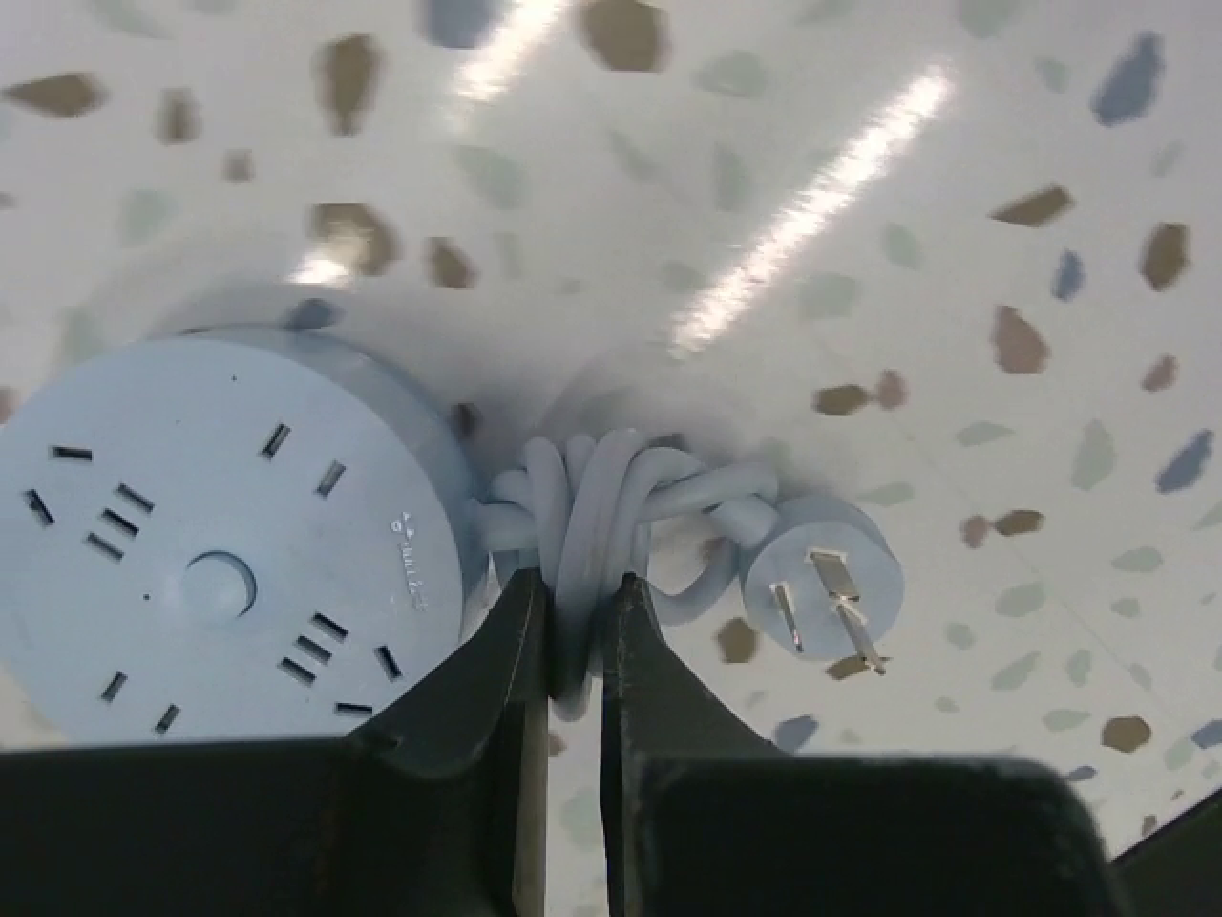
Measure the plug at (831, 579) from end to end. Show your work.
True span ≈ 3.7 cm
Endpoints: (741, 562), (902, 594)
Span in the image = sqrt((902 - 741)^2 + (594 - 562)^2) = 164 px
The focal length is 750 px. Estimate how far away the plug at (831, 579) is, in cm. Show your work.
Depth = focal length * true span / span in the image = 750 * 3.7 / 164 = 16.9 cm
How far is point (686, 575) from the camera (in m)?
0.203
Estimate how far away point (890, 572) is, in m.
0.167
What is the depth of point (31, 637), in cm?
14.8
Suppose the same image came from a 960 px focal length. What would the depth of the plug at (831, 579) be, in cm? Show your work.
Depth = focal length * true span / span in the image = 960 * 3.7 / 164 = 21.7 cm
